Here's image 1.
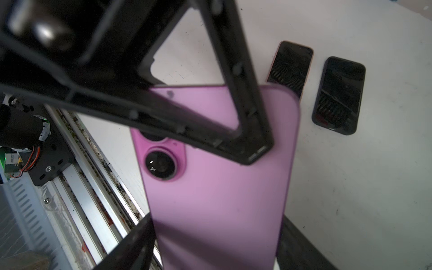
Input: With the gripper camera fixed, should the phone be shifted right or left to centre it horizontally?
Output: left
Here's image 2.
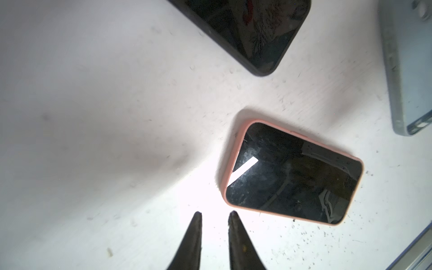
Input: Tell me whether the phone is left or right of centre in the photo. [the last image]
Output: right
